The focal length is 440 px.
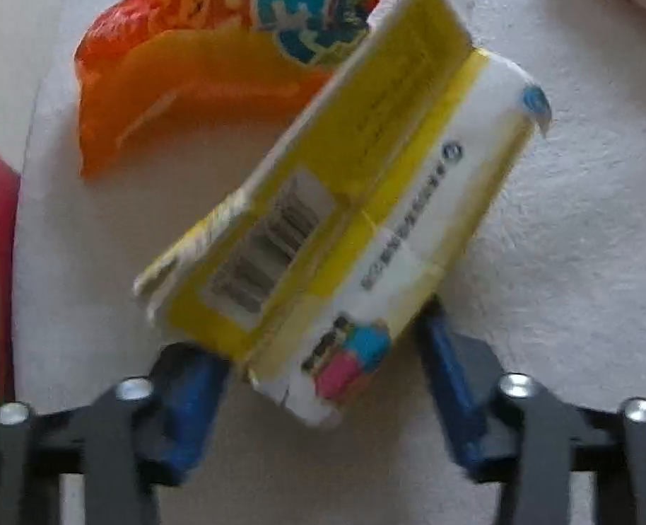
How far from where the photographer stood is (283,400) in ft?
0.342

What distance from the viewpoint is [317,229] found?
104mm

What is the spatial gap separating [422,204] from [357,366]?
44 mm

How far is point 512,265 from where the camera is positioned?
133 mm

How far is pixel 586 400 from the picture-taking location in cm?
12.0

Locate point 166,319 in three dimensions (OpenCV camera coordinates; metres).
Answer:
(-0.034, 0.013, 0.091)

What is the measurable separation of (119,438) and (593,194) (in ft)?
0.529

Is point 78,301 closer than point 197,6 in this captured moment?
No

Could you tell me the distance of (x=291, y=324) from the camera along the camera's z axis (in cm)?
10.6

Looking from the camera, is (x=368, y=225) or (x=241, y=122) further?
(x=241, y=122)

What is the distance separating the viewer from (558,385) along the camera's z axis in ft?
0.401

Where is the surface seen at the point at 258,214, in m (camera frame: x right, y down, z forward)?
(-0.014, -0.010, 0.095)

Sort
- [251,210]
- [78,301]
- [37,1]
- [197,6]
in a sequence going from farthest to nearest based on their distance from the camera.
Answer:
[37,1] → [78,301] → [197,6] → [251,210]

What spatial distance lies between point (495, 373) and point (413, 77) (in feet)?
0.251

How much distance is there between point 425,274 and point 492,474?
53 millimetres

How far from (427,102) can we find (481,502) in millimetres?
121

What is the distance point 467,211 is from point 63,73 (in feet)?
0.605

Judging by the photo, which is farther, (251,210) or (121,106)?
(121,106)

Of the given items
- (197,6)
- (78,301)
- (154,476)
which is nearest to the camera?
(154,476)

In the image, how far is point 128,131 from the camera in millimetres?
138

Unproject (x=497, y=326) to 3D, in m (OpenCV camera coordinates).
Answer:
(0.055, 0.021, 0.129)

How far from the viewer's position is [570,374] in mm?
123

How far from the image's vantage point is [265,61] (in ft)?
0.388
